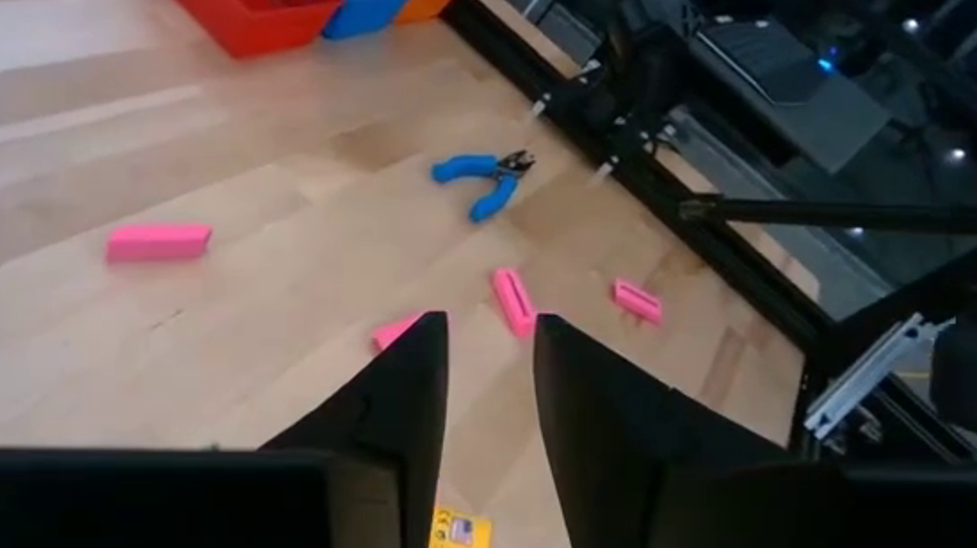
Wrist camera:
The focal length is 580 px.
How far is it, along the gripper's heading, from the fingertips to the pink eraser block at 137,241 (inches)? approximately 8.6 inches
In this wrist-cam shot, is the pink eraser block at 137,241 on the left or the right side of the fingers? left
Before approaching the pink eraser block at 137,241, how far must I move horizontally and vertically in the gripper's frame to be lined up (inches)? left: 7.3 inches / down: 2.4 inches
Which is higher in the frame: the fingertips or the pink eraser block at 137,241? the pink eraser block at 137,241
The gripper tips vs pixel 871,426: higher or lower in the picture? higher
